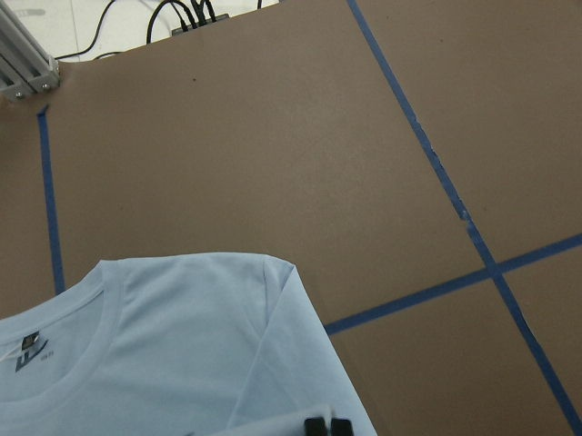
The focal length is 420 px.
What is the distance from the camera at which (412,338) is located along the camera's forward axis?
368 millimetres

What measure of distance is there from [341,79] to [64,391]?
0.422 meters

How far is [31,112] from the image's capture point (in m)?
0.501

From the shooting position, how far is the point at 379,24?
0.510m

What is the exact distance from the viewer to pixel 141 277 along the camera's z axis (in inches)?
16.11

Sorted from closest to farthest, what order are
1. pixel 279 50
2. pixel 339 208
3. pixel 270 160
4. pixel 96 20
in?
pixel 339 208 → pixel 270 160 → pixel 279 50 → pixel 96 20

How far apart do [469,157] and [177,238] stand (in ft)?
1.012

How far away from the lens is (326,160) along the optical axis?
1.456 ft

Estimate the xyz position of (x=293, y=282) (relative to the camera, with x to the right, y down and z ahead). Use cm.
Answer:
(0.1, 6.2, 39.5)

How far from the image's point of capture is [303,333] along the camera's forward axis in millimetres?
375

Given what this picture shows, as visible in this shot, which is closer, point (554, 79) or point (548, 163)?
point (548, 163)

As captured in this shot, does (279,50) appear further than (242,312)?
Yes

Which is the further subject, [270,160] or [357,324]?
[270,160]

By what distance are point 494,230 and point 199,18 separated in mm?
490

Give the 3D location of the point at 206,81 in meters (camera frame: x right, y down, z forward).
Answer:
(-0.101, -0.161, 0.498)

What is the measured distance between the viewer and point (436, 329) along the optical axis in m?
0.370

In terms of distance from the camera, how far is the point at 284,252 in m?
0.408

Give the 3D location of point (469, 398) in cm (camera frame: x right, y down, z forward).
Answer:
(14.6, 15.0, 34.6)

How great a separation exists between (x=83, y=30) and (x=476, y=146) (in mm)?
643

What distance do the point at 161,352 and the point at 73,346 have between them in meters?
0.085

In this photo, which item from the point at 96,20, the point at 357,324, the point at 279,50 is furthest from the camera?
the point at 96,20

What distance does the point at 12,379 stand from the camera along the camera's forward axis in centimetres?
38.1

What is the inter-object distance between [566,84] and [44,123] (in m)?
0.592
